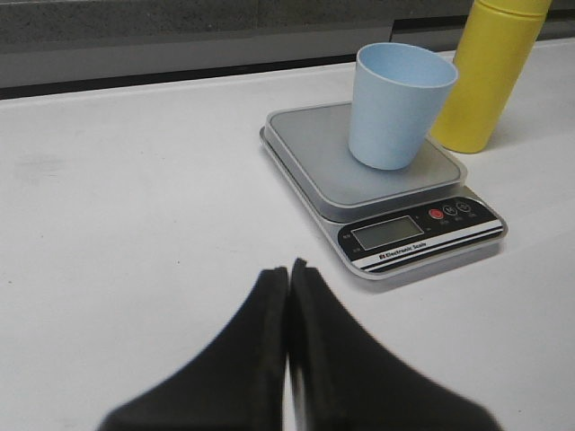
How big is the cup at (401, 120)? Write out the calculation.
True span ≈ 10.0 cm
Edge pixels: (396, 169), (409, 44)
Apparent span = √((409 - 396)² + (169 - 44)²) = 126 px
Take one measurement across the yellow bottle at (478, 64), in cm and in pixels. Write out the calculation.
True span ≈ 6.0 cm
Edge pixels: (455, 55), (514, 80)
Apparent span = √((514 - 455)² + (80 - 55)²) = 64 px
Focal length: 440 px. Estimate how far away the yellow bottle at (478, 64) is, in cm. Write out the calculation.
Depth = focal length × true span / apparent span = 440 × 6.0 / 64 = 41.2 cm
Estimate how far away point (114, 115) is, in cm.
46.2
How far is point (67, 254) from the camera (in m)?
0.32
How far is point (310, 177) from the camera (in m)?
0.36
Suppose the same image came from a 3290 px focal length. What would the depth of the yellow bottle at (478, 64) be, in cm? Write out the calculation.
Depth = focal length × true span / apparent span = 3290 × 6.0 / 64 = 308.4 cm
